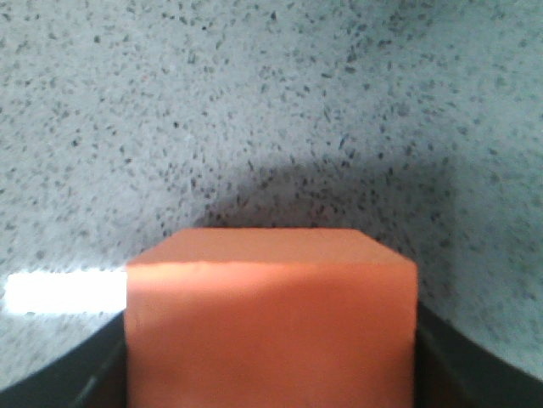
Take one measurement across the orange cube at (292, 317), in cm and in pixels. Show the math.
Actual span ≈ 5.7 cm
Opposite edges: (125, 317), (416, 317)
Span in the image = 416 - 125 = 291 px
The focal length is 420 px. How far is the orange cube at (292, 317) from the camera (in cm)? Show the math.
Distance = focal length × actual span / span in the image = 420 × 5.7 / 291 = 8.2 cm
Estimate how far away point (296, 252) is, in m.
0.093
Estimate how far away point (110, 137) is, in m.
0.146
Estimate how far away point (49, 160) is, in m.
0.146
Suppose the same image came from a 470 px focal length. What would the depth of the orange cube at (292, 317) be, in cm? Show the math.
Distance = focal length × actual span / span in the image = 470 × 5.7 / 291 = 9.2 cm
